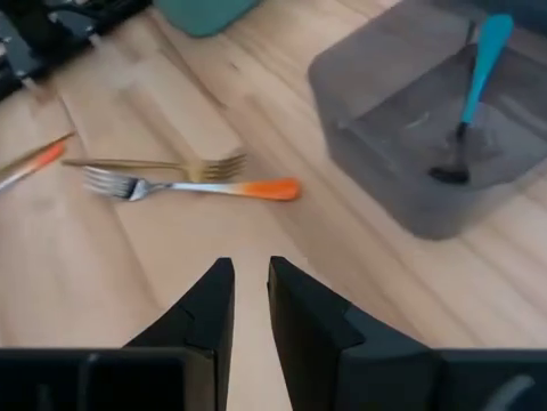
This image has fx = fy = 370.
Input: How far must the arm move sideways so the gripper is aligned with the teal bin at column 201, row 17 (millimetres)? Roughly is fine. Return JSON. Count left as positive.
Output: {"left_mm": 33}
Input: How far away from the viewer does the teal bin at column 201, row 17 sit (millimetres)? Roughly is fine. Return JSON.
Output: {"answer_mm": 415}
